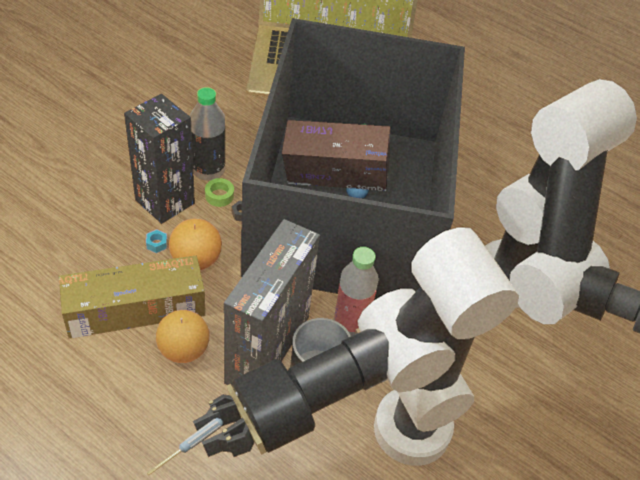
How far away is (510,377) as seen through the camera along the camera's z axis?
1243mm

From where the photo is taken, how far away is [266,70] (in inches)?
64.49

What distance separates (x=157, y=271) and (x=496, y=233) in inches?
23.14

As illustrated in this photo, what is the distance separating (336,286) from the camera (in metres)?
1.300

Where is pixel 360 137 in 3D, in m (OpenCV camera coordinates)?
(0.066, -0.168, 1.347)

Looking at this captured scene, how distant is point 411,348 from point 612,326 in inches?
21.35

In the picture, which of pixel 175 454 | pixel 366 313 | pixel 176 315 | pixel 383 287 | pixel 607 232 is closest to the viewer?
pixel 175 454

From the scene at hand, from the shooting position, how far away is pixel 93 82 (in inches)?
62.54

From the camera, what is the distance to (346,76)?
147.6 cm

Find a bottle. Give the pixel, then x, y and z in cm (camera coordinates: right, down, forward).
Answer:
[356, 289], at (5.2, 7.1, 117.3)

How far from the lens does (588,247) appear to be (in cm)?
109.7

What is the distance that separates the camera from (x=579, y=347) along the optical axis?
1.289 metres

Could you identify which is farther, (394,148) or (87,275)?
(394,148)

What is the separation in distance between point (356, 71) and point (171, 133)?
0.388 m

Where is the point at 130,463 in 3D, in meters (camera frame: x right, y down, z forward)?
(-0.255, 0.301, 1.105)

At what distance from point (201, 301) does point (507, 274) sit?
0.484m

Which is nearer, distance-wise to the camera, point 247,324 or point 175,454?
point 175,454

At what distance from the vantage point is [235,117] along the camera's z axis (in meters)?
1.560
